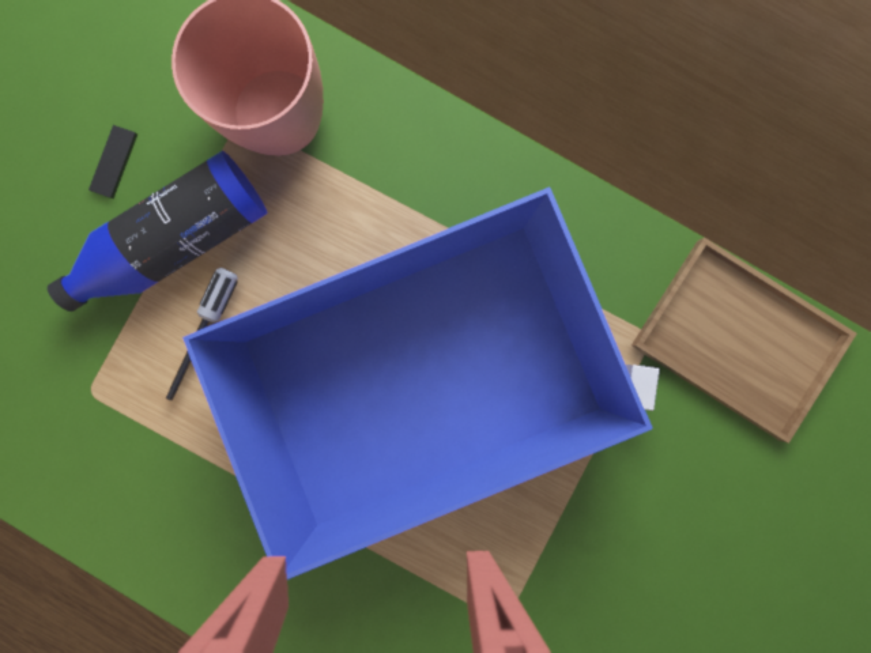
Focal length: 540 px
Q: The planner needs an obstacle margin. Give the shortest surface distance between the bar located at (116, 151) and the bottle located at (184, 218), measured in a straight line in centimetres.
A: 4.3 cm.
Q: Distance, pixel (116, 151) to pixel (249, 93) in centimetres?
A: 13.9 cm.
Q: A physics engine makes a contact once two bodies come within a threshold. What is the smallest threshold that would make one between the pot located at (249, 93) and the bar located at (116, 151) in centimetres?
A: 9.3 cm.
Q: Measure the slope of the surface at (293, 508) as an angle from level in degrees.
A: 90 degrees.
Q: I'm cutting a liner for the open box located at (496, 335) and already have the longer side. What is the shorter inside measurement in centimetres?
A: 18.3 cm.
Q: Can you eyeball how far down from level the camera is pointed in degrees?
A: 87 degrees.
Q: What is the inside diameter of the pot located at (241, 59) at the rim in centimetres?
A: 10.5 cm.
